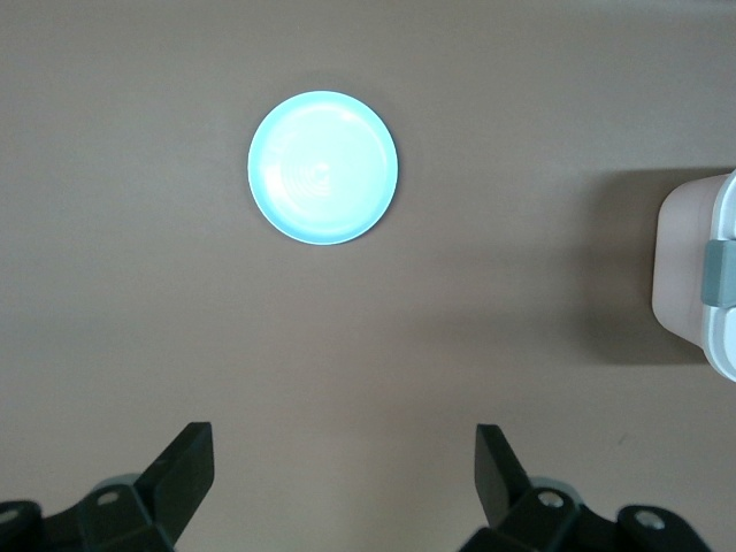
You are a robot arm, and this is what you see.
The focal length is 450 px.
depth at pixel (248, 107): 0.557 meters
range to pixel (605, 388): 0.605 meters
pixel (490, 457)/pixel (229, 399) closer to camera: Pixel (490, 457)
